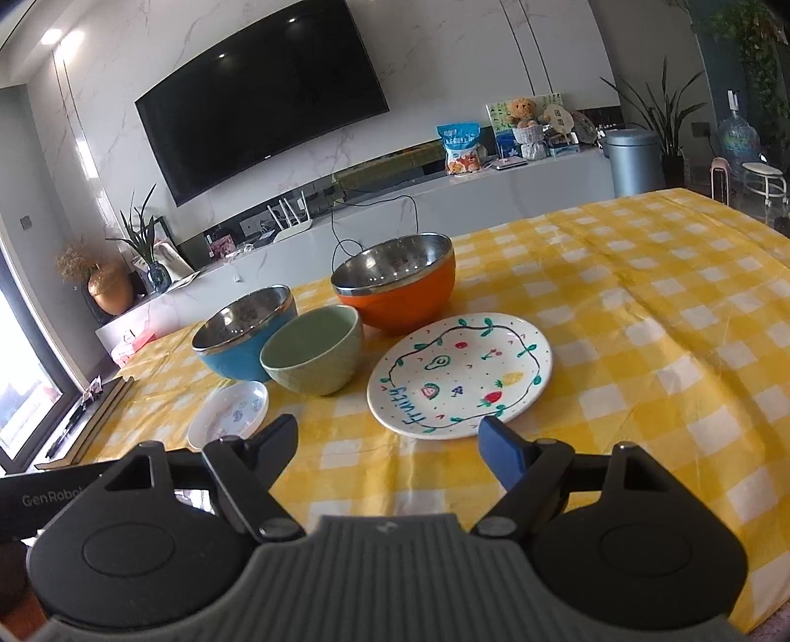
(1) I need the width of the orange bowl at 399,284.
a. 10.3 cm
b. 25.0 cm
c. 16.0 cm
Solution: a
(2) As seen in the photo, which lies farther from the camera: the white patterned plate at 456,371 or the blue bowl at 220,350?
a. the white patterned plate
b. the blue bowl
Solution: b
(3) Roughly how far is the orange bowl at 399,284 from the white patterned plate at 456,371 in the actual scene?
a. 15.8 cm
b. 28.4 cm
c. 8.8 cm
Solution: c
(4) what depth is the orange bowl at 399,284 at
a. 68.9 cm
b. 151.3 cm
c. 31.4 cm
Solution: c
